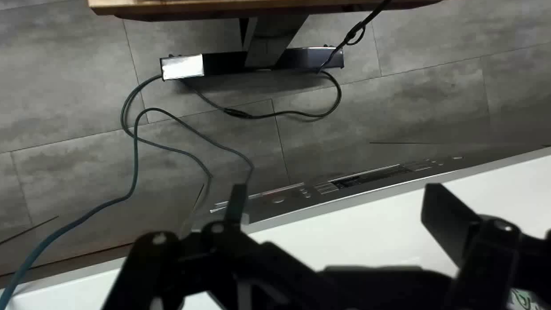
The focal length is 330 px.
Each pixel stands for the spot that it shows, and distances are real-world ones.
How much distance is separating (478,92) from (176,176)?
1.367 meters

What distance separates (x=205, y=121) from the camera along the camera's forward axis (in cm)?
127.5

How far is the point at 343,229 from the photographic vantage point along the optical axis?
39.9 cm

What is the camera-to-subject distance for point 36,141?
1.194 metres

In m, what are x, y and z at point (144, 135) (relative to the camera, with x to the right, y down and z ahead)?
(-0.501, -0.075, 1.244)

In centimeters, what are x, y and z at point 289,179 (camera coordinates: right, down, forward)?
(5.9, 10.0, 133.9)

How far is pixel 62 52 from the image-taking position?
3.899 ft

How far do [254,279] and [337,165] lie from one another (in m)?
1.310

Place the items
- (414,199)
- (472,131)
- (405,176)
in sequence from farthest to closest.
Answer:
1. (472,131)
2. (405,176)
3. (414,199)

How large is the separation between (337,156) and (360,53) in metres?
0.444

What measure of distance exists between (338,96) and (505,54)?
0.828m

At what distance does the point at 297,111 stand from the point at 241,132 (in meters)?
0.244

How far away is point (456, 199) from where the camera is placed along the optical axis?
5.37 inches

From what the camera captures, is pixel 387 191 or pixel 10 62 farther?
pixel 10 62

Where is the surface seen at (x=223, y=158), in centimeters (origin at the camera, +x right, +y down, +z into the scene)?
(-20.7, 1.3, 129.3)

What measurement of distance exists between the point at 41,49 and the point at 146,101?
1.317ft

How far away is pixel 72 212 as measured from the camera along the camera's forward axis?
1.224 metres

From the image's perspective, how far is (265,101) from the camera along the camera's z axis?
1.309m

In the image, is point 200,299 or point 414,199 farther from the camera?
point 414,199

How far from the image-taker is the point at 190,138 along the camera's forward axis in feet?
4.165

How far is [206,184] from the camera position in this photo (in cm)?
129.0

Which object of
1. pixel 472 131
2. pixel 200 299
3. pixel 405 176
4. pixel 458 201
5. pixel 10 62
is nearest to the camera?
pixel 458 201

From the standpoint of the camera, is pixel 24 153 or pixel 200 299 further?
pixel 24 153
